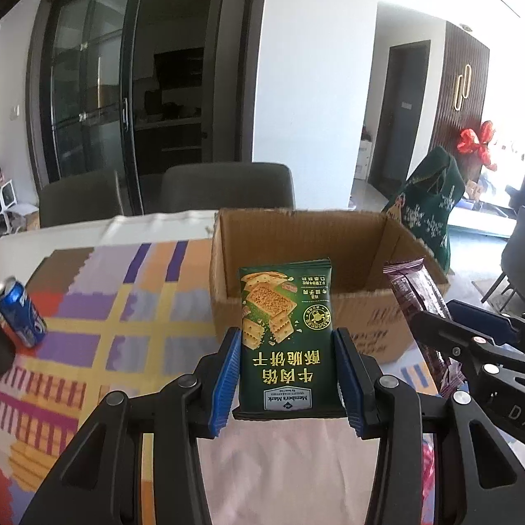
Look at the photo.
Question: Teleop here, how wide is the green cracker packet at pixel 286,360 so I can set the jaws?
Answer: ~1.7 inches

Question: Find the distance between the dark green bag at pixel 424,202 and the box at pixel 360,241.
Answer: ~5.5 inches

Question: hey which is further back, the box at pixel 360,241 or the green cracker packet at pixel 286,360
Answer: The box

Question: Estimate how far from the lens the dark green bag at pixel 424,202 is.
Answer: ~14.2 inches

